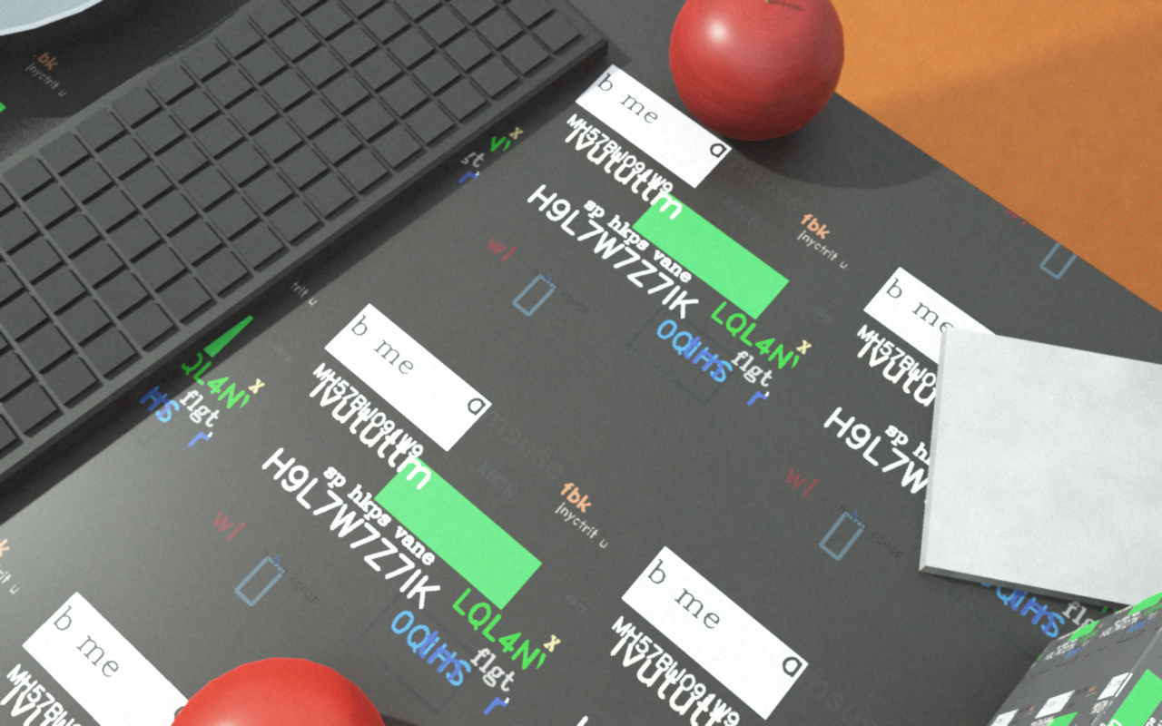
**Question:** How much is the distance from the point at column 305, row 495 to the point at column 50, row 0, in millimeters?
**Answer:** 287

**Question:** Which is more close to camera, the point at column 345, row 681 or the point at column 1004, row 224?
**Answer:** point at column 345, row 681

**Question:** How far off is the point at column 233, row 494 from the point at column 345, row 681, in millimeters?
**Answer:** 111

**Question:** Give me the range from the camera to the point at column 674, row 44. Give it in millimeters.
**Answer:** 533

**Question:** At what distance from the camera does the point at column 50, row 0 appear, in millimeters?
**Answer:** 588

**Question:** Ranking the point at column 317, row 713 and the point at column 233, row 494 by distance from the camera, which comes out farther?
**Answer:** point at column 233, row 494

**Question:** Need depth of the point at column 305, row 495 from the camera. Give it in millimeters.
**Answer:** 499

